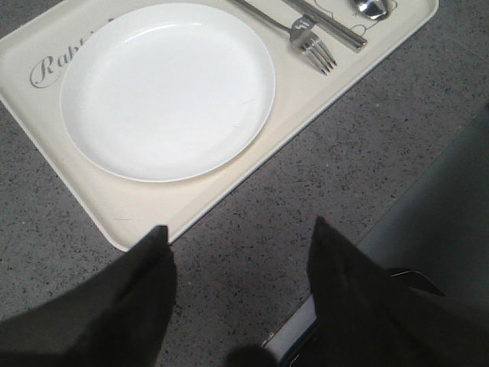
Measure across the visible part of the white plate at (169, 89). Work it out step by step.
Real size ≈ 18.3 cm
Edge pixels: (61, 92), (273, 92)
Size in pixels = 273 − 61 = 212 px
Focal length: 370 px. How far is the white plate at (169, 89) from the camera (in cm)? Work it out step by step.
Distance = focal length × real size / size in pixels = 370 × 18.3 / 212 = 31.9 cm
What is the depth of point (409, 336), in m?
0.07
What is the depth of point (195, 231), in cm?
28.9
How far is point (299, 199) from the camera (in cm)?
29.5
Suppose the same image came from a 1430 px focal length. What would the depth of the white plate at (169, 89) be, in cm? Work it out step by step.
Distance = focal length × real size / size in pixels = 1430 × 18.3 / 212 = 123.4 cm
